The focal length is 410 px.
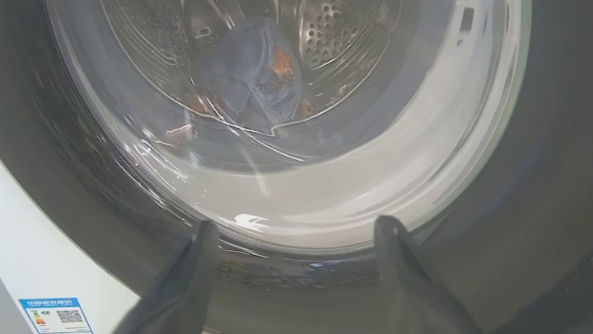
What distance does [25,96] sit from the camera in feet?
1.01

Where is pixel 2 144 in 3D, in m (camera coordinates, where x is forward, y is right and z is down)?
(0.325, -0.237, -0.018)

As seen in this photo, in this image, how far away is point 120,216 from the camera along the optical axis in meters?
0.37

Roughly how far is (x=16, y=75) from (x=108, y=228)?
14.8 cm

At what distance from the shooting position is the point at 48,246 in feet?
1.40

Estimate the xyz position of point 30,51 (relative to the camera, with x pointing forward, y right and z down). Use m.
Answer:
(0.302, -0.201, -0.087)

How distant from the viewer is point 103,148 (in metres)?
0.35

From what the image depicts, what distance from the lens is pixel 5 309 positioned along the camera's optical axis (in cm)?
60.5

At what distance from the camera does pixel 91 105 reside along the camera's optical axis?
1.122 feet

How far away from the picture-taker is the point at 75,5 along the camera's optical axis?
12.25 inches

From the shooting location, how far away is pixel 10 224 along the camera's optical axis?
40.6 centimetres

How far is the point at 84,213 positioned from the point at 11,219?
10.1 centimetres

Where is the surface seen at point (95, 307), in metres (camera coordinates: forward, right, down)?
(0.493, -0.243, 0.171)

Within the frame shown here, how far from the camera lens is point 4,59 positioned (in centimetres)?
28.8
